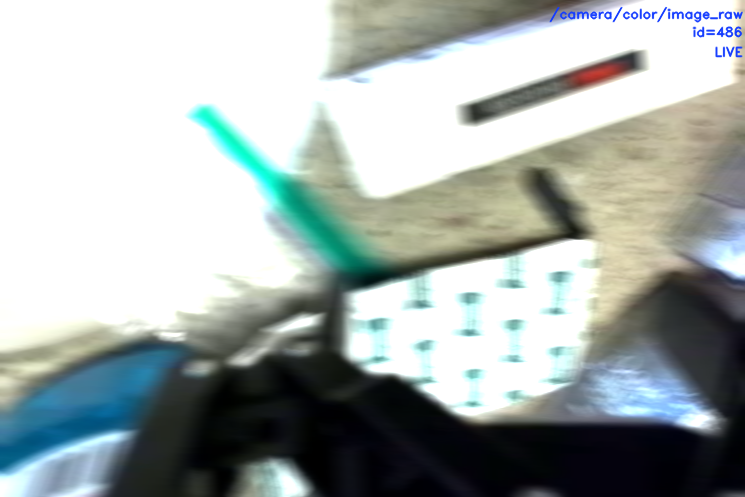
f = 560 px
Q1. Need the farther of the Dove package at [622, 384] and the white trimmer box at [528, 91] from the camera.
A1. Dove package

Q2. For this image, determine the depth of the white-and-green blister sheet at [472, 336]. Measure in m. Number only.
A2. 0.284

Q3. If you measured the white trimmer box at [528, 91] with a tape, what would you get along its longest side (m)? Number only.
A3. 0.157

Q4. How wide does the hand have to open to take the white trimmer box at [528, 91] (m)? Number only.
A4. 0.046

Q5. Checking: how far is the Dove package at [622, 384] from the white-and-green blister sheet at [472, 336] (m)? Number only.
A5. 0.085

